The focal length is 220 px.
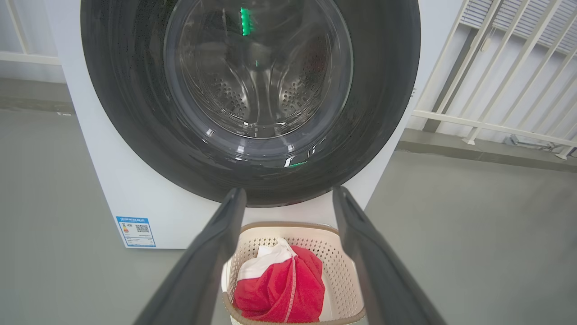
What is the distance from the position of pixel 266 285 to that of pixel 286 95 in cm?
36.0

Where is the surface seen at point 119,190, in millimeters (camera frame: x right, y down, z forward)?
(-340, 70, 431)

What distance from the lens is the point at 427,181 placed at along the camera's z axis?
106.5 centimetres

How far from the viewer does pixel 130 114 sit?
0.33 meters

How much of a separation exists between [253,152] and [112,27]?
282 millimetres

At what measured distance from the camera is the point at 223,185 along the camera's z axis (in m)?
0.41

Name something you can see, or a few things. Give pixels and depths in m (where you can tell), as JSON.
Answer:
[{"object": "basket", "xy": [347, 276], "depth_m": 0.473}, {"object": "glass", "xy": [262, 77]}]

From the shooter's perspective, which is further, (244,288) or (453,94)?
(453,94)

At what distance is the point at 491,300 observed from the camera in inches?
22.39

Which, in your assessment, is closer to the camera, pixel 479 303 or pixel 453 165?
pixel 479 303

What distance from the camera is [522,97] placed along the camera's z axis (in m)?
1.32

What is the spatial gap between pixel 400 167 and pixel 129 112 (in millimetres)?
1172

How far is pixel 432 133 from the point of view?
1536 mm

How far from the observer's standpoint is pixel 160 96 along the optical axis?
1.121 feet

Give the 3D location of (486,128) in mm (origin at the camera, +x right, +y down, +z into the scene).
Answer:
(1368, -190, 1458)

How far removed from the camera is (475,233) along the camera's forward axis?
2.610 ft

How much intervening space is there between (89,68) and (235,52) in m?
0.21

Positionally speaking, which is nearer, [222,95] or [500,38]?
[222,95]
